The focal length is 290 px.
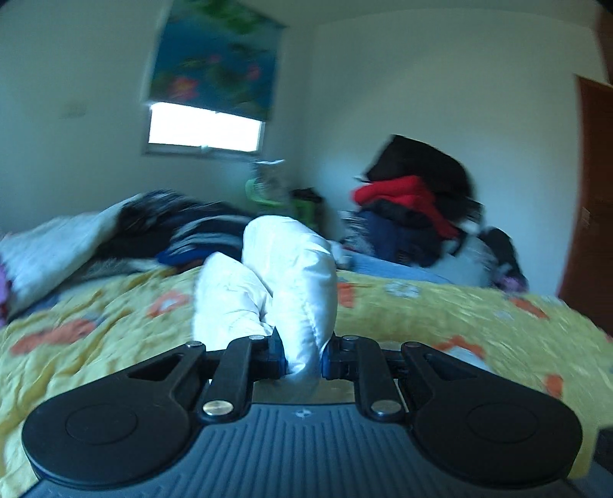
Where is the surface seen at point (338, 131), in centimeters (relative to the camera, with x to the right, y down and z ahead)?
(34.7, -118.6, 256.7)

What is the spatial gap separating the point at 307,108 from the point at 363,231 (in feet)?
5.860

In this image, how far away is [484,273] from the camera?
4.937 ft

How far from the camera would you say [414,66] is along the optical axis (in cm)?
194.3

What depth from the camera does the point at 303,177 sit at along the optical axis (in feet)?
9.549

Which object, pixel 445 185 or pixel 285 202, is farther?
pixel 285 202

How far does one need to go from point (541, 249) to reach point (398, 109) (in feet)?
5.339

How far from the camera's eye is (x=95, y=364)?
12.20 inches

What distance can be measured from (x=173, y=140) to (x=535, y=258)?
285.7 centimetres

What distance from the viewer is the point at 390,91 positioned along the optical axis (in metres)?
2.143

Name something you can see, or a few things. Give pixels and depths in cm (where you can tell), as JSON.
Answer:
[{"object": "bedspread", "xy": [459, 317], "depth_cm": 58.3}, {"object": "jacket", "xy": [291, 276]}]

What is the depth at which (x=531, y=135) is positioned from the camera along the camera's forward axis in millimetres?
1469

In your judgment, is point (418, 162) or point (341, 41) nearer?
point (418, 162)

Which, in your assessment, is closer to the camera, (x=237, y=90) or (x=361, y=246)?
(x=361, y=246)

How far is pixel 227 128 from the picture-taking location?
220.0cm

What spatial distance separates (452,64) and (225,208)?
2.176m

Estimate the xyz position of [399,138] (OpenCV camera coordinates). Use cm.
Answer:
(66.7, -81.2, 179.7)

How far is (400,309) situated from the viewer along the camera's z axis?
23.94 inches
